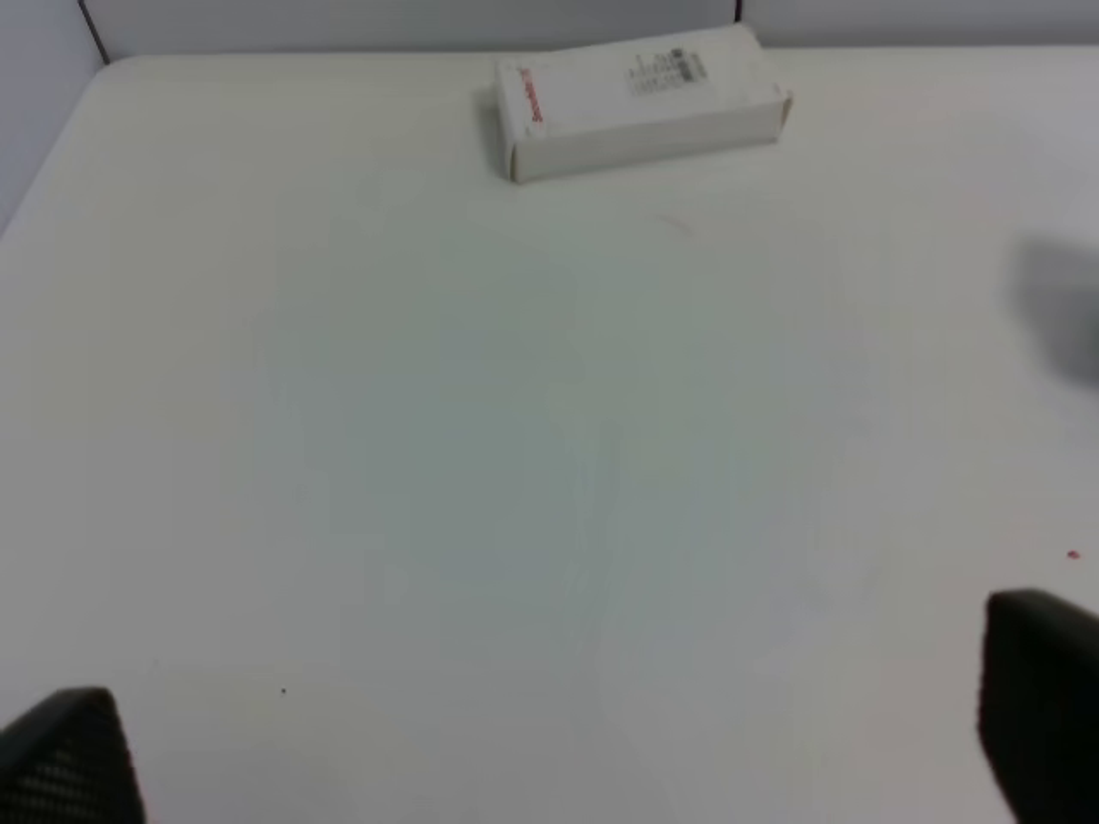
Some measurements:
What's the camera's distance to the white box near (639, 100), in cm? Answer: Somewhere near 58.1cm.
